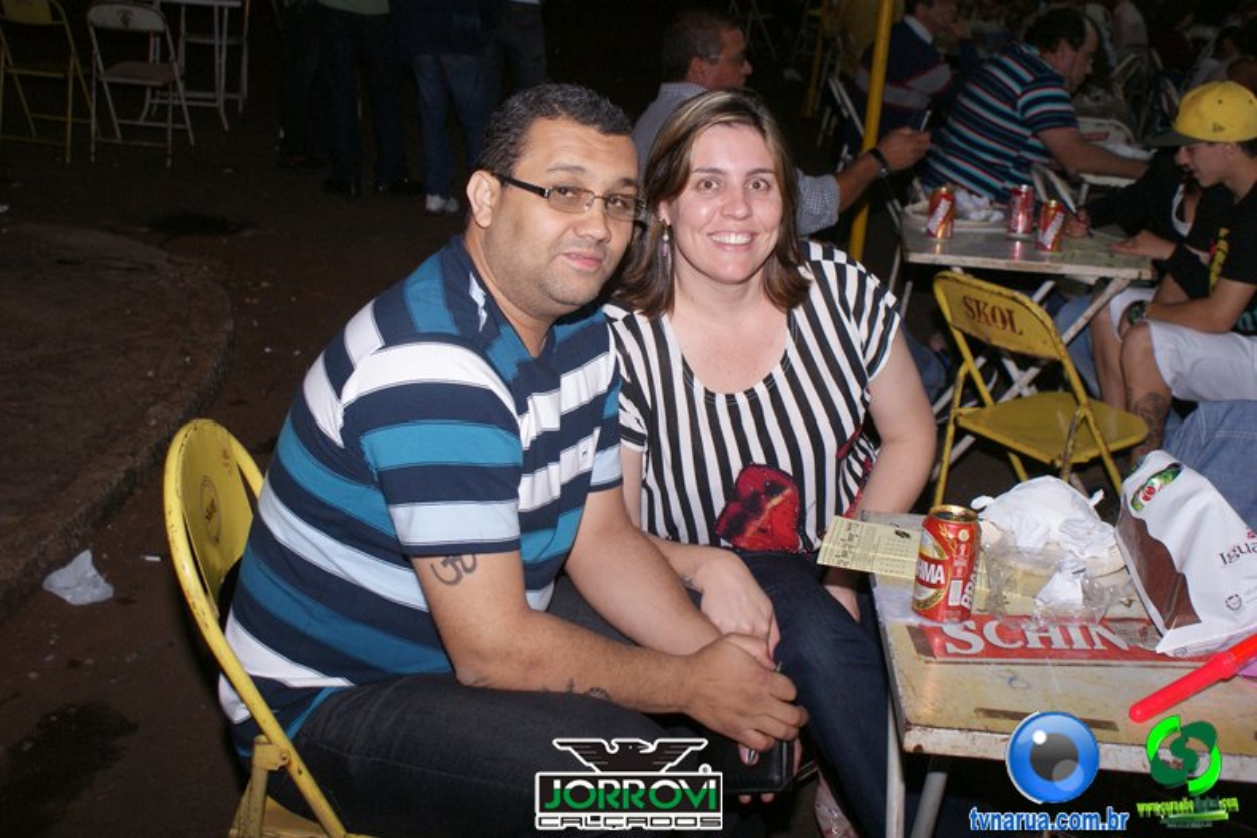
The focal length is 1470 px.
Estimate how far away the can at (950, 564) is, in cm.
167.1
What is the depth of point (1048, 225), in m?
3.746
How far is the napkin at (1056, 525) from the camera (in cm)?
188.2
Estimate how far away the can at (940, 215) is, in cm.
385.5
